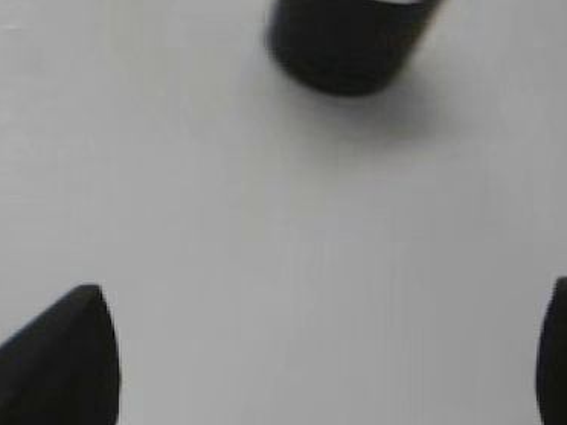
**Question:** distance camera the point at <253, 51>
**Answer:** ~0.289m

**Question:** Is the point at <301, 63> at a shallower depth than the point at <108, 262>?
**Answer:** nope

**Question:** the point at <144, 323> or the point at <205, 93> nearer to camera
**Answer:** the point at <144, 323>

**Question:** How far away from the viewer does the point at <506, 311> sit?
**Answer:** ~0.250m

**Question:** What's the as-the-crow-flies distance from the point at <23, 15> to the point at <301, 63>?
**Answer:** ~0.100m

